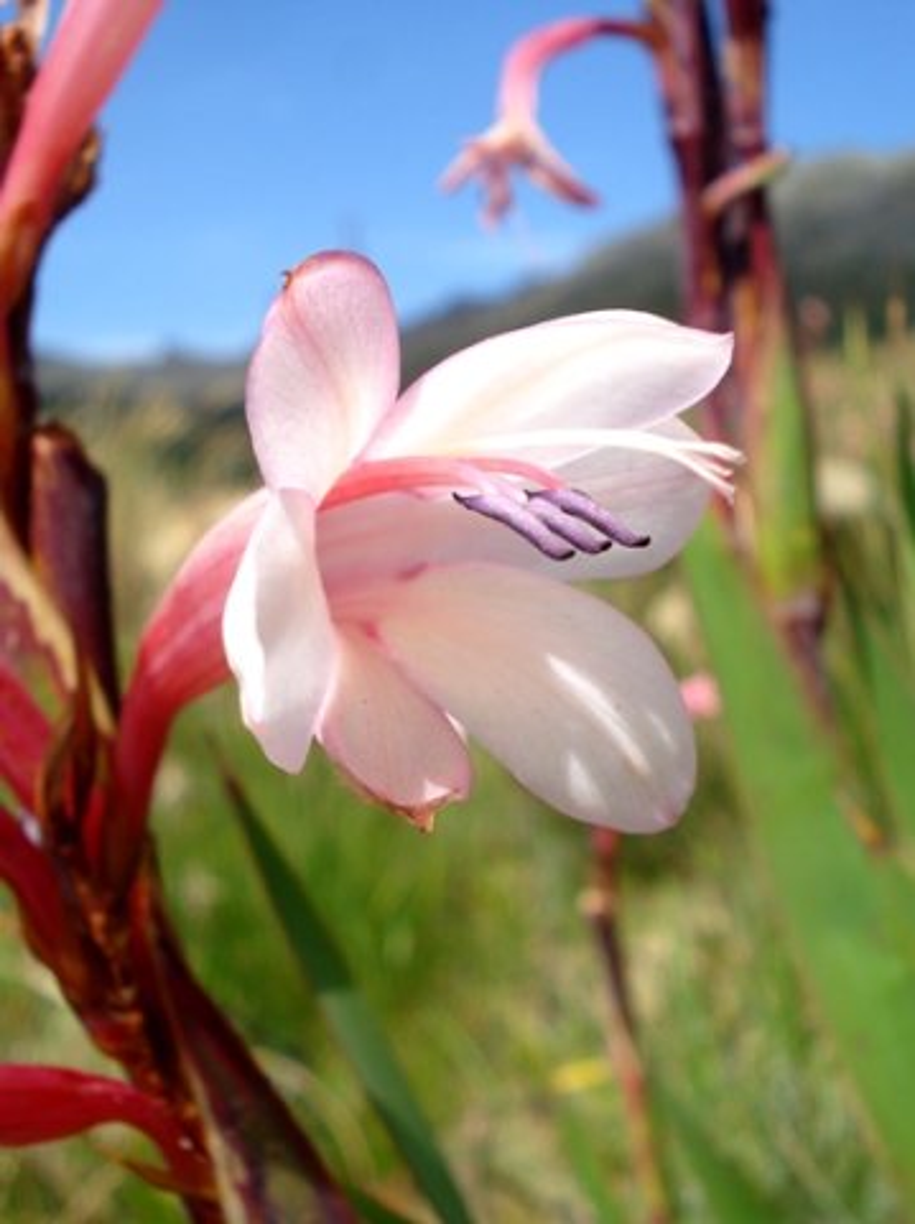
Give the depth of point [809, 814] relative to the camera.
0.232 m
Check whether the distance from the camera to point [105, 822] is below 0.071 m. Answer yes or no.
no
Depth of the flower petal at [482, 539] from the viewer?
0.168 m
